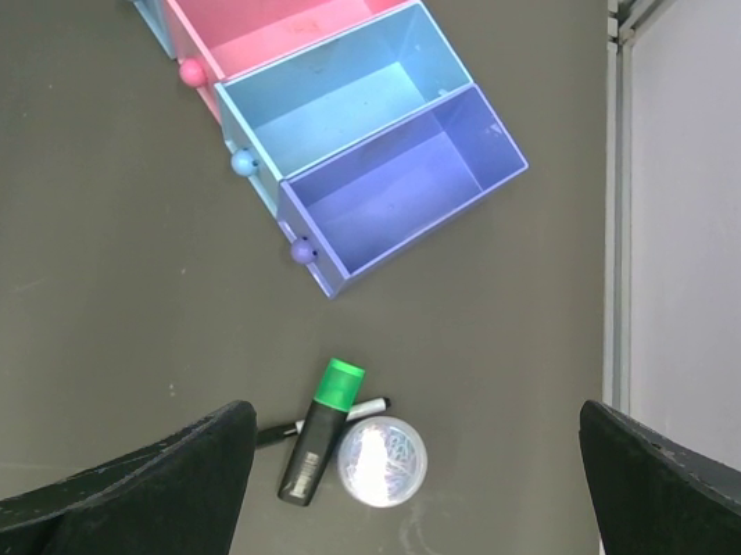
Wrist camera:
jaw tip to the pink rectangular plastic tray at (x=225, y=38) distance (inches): 16
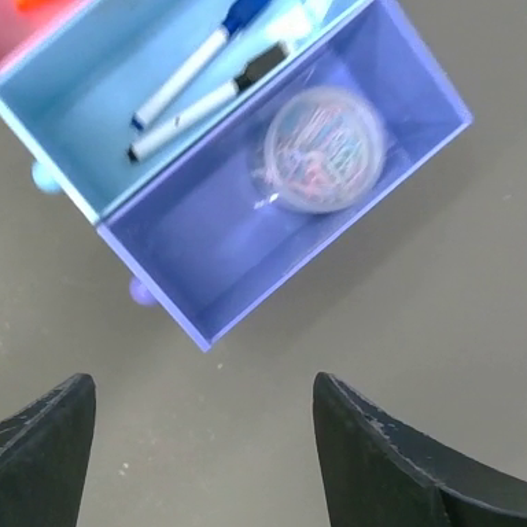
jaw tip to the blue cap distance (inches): 9
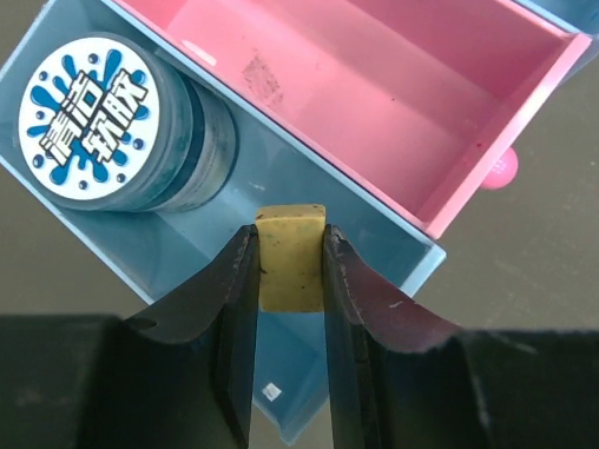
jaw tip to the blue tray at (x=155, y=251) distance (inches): 3
